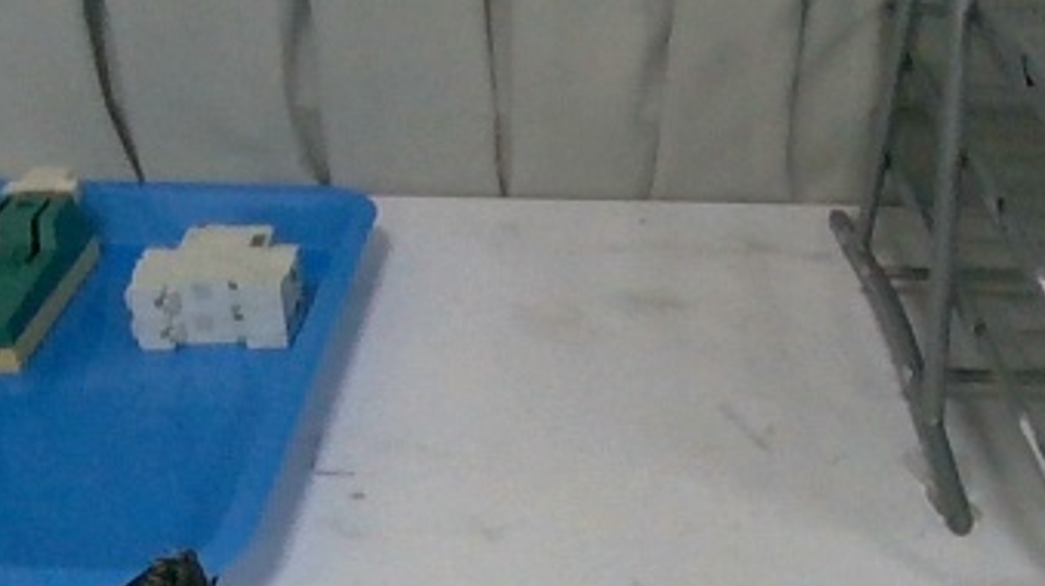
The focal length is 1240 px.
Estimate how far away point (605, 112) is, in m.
0.720
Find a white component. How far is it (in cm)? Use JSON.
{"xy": [226, 285], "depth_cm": 59.0}
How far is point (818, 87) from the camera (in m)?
0.708
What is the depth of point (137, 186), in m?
0.708
